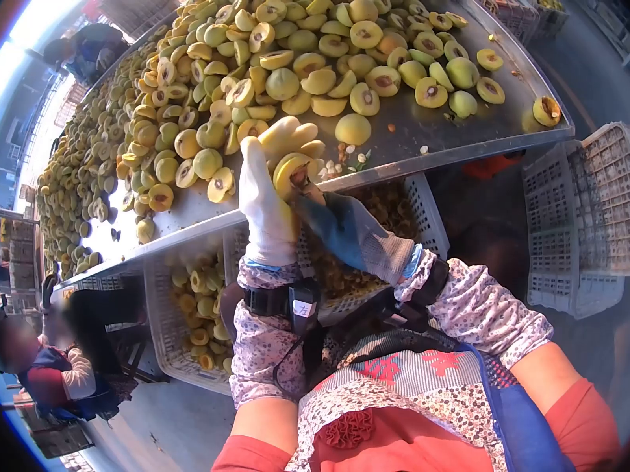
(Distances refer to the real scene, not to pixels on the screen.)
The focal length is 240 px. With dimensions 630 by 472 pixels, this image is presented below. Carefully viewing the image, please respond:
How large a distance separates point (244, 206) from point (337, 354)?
28.8cm

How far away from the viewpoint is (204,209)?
43.7 centimetres

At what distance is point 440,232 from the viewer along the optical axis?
1.475ft

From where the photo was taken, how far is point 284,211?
0.848 feet

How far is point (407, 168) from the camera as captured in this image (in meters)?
0.308

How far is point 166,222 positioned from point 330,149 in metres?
0.383

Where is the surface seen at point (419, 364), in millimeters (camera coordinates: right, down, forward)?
(111, 141, 218)

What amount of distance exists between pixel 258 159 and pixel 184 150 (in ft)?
0.976

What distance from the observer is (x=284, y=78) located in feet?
1.127

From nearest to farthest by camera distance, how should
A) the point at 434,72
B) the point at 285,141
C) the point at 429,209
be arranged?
the point at 285,141 → the point at 434,72 → the point at 429,209

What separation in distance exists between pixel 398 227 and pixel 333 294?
0.873ft

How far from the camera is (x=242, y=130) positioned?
0.386m

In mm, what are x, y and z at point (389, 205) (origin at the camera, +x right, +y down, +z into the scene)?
(200, -82, 626)

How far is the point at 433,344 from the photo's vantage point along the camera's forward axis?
1.015ft

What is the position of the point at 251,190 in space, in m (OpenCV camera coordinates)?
(-0.063, -0.045, 0.230)

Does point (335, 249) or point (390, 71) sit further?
point (390, 71)

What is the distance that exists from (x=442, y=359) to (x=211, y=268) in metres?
0.594

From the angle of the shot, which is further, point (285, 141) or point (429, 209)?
point (429, 209)

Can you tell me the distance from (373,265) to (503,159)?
55.6cm

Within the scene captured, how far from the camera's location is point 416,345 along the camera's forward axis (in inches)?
12.45

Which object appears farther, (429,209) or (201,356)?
(201,356)

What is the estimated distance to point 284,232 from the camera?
10.28 inches

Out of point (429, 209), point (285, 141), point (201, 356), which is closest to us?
point (285, 141)
